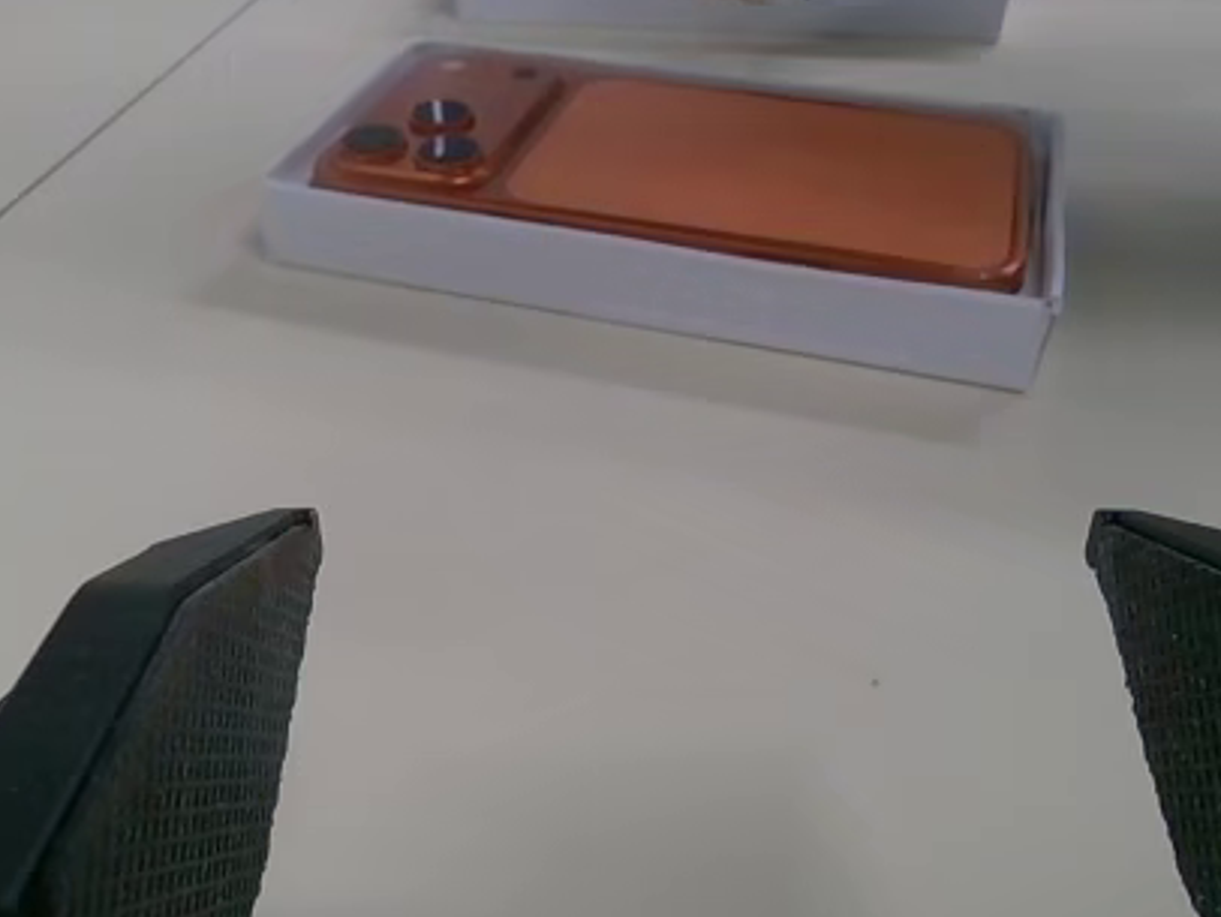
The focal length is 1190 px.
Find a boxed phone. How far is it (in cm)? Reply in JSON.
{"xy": [771, 214], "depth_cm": 25.0}
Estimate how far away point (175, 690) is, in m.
0.071
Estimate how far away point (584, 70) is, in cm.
30.7
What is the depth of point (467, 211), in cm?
25.7
